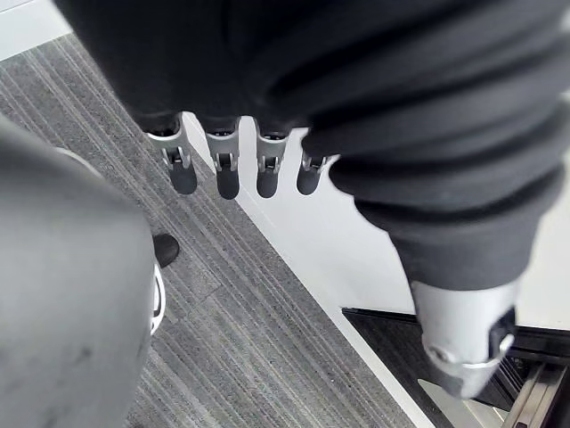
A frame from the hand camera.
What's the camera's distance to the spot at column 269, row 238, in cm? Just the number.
73.6
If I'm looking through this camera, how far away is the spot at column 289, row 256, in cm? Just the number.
74.3
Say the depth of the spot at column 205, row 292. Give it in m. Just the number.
0.650
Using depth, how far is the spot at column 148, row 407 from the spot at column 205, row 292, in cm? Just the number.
25.6
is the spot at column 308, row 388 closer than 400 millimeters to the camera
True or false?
false
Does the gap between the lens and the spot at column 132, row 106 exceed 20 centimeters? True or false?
false
